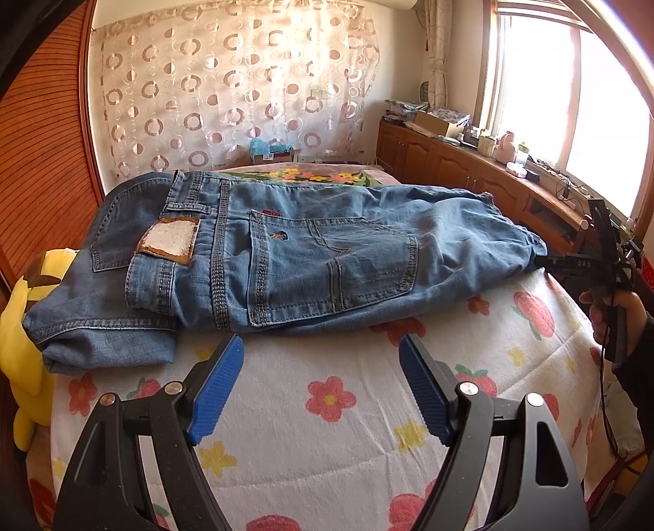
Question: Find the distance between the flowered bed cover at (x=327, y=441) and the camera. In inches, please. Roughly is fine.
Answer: 5

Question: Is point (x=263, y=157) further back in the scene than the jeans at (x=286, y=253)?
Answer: yep

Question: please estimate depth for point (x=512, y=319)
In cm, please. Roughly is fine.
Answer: 22

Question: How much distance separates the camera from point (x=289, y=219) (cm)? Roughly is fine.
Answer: 28

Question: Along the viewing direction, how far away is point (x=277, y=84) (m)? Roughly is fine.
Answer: 1.44

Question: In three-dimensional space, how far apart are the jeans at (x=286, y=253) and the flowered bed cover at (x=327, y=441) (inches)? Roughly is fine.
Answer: 6

